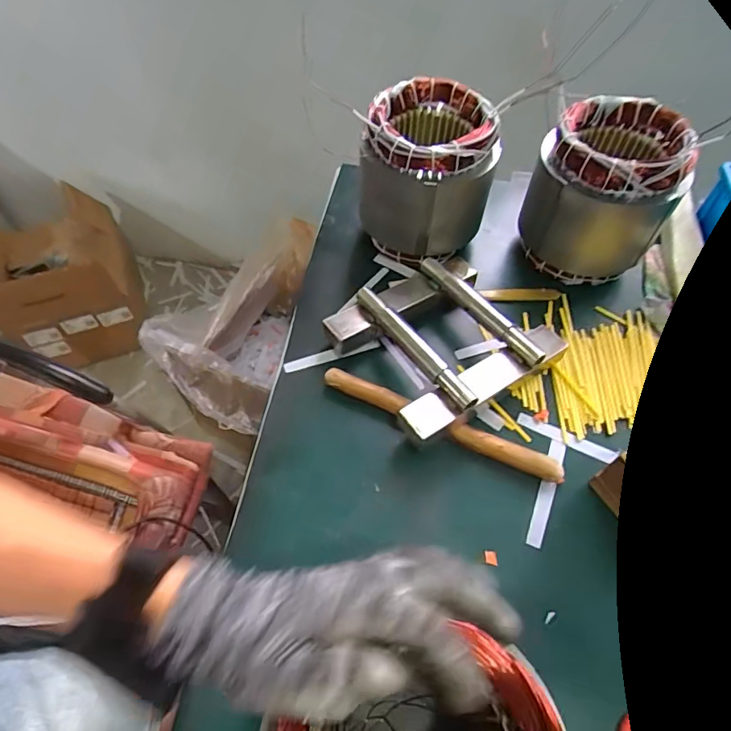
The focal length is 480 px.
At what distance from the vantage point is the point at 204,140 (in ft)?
4.20

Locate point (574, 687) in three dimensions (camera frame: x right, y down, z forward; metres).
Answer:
(0.160, 0.246, 0.367)

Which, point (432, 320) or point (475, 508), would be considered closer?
point (475, 508)

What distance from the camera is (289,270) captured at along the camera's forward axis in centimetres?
120.5

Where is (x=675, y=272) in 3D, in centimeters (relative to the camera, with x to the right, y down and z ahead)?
(36.8, -11.1, 57.2)

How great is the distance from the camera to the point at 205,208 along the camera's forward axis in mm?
1378

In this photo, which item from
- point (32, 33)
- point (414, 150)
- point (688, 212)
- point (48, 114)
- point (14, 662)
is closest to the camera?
point (14, 662)

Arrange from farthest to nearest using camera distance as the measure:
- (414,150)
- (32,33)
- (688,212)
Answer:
(32,33) → (688,212) → (414,150)

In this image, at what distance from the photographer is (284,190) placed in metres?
1.25

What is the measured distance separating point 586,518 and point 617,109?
0.45 m

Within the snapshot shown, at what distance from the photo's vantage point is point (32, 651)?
37.0 cm

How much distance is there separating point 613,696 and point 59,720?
415mm

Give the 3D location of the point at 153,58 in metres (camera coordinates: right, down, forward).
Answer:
(-0.512, -0.741, 1.161)

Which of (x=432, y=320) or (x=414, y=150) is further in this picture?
(x=432, y=320)

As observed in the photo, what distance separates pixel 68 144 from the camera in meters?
1.33

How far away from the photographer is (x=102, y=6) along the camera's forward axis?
1080 millimetres

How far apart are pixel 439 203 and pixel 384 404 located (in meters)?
0.23

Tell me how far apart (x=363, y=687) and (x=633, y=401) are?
419 millimetres

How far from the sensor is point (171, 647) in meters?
0.23

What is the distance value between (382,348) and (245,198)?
965 millimetres

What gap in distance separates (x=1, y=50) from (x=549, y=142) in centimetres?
139.5

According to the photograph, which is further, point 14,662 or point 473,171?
point 473,171

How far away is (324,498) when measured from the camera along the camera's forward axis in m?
0.46
